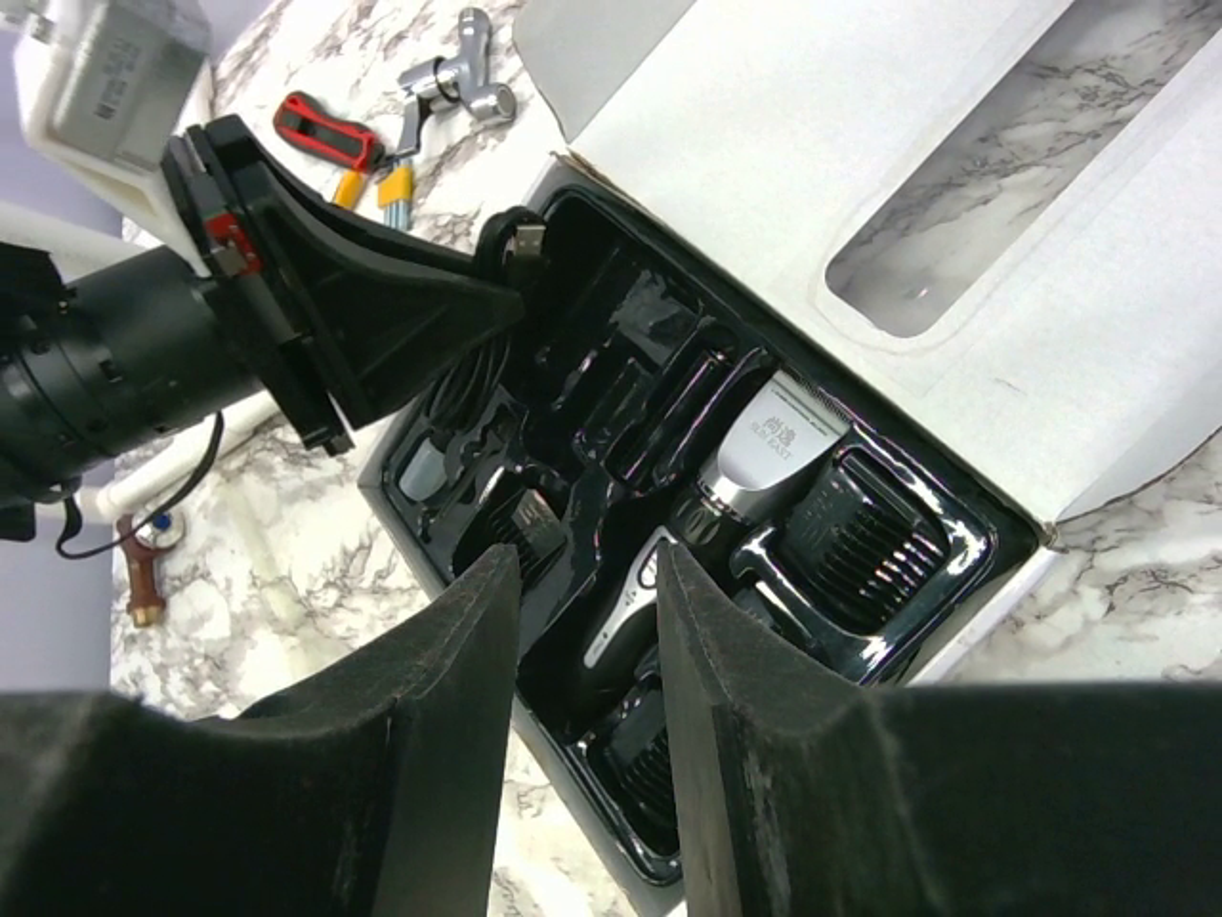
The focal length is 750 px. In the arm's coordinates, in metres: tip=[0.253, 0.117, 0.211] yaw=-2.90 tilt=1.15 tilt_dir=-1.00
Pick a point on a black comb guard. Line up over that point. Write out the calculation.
Black comb guard: at (871, 545)
Where the gripper would land: (837, 574)
Offset right in the image ≈ 0.013 m
Offset up in the image ≈ 0.010 m
Image right, in the arm's axes = (cos(yaw), sin(yaw)) = (cos(-2.90), sin(-2.90)) = (-0.971, -0.239)
Image up, in the arm's axes = (-sin(yaw), cos(yaw)) = (0.239, -0.971)
Move = offset right × image right + offset up × image up = 0.013 × (-0.971, -0.239) + 0.010 × (0.239, -0.971) = (-0.010, -0.013) m
Target = tip + move = (0.253, 0.117) + (-0.010, -0.013) = (0.243, 0.104) m
Length of the move = √((-0.010)² + (-0.013)²) = 0.016 m
Lined up to begin with (within 0.02 m)? 0.016 < 0.02, so yes
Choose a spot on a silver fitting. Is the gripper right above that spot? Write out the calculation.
Silver fitting: at (455, 73)
Where the gripper would land: (837, 574)
Offset right in the image ≈ -0.228 m
Offset up in the image ≈ 0.314 m
Image right, in the arm's axes = (cos(yaw), sin(yaw)) = (cos(-2.90), sin(-2.90)) = (-0.971, -0.239)
Image up, in the arm's axes = (-sin(yaw), cos(yaw)) = (0.239, -0.971)
Move = offset right × image right + offset up × image up = -0.228 × (-0.971, -0.239) + 0.314 × (0.239, -0.971) = (0.296, -0.250) m
Target = tip + move = (0.253, 0.117) + (0.296, -0.250) = (0.549, -0.133) m
Length of the move = √(0.296² + (-0.250)²) = 0.387 m
Lined up (within 0.02 m)? 0.387 ≥ 0.02, so no
